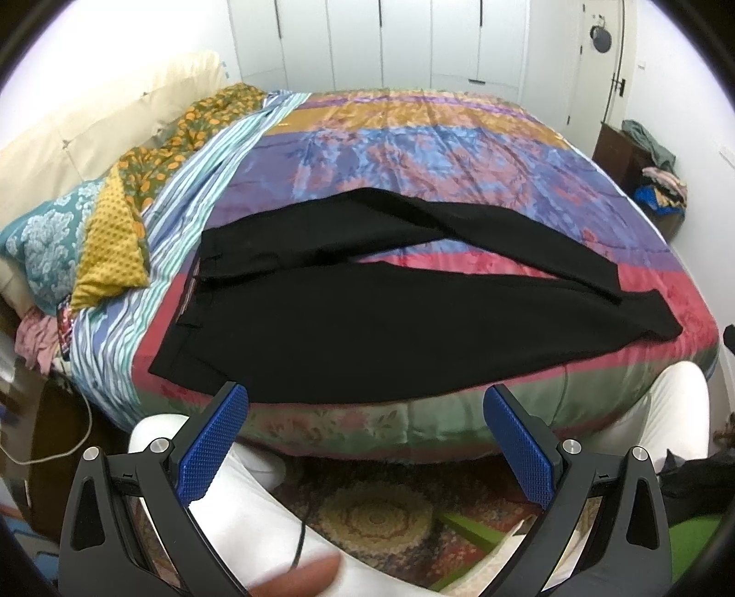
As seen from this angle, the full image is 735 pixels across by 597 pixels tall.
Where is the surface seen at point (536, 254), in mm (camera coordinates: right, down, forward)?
(298, -84, 416)

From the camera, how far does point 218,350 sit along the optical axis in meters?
0.33

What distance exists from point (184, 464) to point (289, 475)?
1.751ft

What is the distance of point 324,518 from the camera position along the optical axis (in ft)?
1.77

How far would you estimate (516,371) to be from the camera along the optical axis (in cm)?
28.8

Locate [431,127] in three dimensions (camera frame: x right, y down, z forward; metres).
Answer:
(0.228, -0.584, 0.792)

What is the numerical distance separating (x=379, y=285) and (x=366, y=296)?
1.03 inches

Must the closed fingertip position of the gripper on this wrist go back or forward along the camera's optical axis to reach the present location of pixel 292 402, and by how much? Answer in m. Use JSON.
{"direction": "forward", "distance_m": 0.165}

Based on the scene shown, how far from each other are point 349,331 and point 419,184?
15.30 inches

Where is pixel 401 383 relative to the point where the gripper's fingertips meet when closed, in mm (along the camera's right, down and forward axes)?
(42, 53, 168)

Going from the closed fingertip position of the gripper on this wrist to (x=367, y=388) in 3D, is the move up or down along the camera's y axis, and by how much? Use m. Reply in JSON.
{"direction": "down", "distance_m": 0.058}

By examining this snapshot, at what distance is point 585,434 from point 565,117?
9.873ft

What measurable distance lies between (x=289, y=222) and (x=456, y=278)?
0.31 m

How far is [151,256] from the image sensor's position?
0.49m

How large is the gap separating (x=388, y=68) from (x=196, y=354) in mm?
2233

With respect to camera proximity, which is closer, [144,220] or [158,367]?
[158,367]

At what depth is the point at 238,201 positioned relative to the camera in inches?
22.44

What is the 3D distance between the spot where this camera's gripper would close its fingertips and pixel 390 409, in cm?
18.1

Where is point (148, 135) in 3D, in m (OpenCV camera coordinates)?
(-0.790, -0.619, 0.671)

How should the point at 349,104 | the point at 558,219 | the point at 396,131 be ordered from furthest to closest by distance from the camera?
the point at 349,104
the point at 396,131
the point at 558,219

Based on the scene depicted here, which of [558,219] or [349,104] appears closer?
[558,219]

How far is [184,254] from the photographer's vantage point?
0.48 m

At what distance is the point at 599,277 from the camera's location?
372 mm

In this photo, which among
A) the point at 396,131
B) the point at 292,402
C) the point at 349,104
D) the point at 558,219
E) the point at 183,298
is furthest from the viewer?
the point at 349,104

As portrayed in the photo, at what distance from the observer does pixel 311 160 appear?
66.5 centimetres

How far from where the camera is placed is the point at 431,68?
1524 millimetres

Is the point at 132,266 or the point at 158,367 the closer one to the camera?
the point at 158,367
